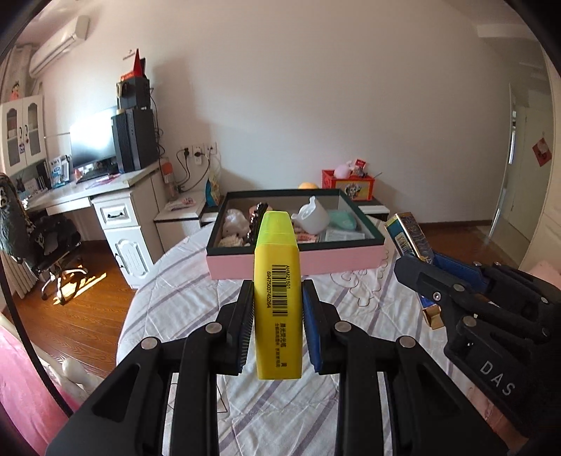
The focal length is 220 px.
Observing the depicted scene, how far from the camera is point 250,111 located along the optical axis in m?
1.266

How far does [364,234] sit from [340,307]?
0.545 feet

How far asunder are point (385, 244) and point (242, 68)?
1.373 meters

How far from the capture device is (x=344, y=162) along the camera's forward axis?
1486 mm

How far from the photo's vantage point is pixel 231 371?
0.066 metres

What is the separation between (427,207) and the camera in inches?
68.44

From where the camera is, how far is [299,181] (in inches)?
60.30

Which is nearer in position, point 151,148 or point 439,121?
point 151,148

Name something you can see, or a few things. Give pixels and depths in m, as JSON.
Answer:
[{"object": "yellow highlighter", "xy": [277, 309], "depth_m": 0.102}, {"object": "white desk", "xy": [116, 200], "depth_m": 0.900}, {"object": "purple-striped white sheet", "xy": [196, 298], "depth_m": 0.288}, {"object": "pink box", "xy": [316, 261], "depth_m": 0.325}, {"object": "blue box", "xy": [409, 235], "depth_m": 0.117}]

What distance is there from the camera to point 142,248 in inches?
42.08

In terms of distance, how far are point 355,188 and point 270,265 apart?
1.391m

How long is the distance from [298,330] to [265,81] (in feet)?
4.883

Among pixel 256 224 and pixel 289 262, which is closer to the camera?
pixel 289 262

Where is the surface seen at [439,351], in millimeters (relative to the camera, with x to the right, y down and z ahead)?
(209, 153, 181)

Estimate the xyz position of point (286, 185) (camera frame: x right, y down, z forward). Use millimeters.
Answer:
(83, -327, 1539)

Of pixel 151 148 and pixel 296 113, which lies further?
pixel 296 113

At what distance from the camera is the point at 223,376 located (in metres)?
0.186

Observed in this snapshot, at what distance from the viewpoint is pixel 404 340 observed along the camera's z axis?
64mm
